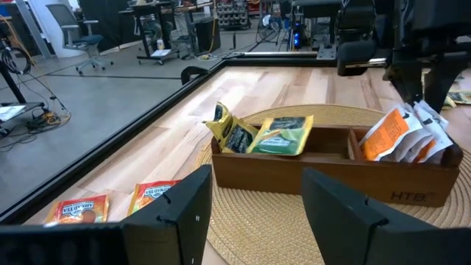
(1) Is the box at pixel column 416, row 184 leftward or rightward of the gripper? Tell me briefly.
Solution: The answer is right.
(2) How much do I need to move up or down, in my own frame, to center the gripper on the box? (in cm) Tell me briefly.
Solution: Moving 7.2 cm down aligns it.
